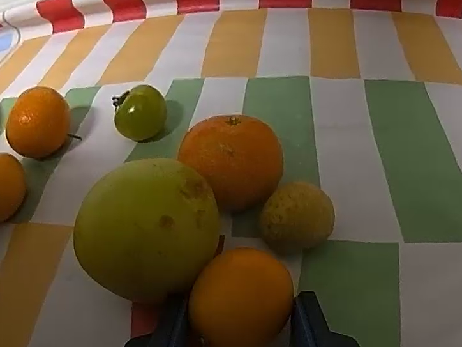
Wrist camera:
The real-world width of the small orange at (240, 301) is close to 0.033 m.
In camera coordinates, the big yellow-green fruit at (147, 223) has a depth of 0.110 m.
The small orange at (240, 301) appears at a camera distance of 0.109 m.
